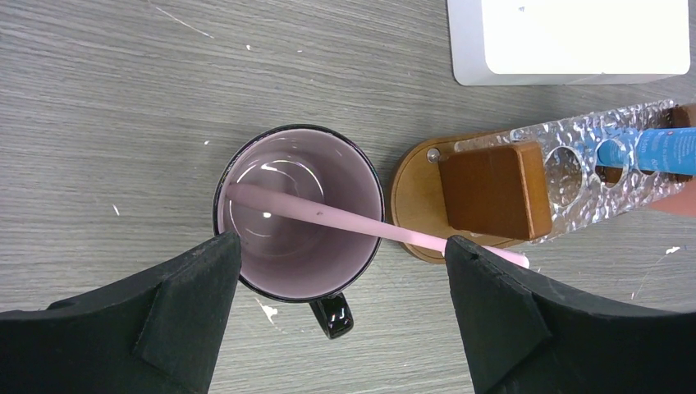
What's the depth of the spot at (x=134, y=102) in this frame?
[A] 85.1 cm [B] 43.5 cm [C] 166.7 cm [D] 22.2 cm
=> D
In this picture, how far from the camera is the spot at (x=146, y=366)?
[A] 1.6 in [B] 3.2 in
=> B
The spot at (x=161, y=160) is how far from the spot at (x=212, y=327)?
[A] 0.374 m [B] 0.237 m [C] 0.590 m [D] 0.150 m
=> D
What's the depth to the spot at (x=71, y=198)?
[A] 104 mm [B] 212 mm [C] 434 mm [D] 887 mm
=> B
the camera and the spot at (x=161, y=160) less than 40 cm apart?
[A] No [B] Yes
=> B
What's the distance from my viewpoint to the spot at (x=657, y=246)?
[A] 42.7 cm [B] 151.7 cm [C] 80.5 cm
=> A
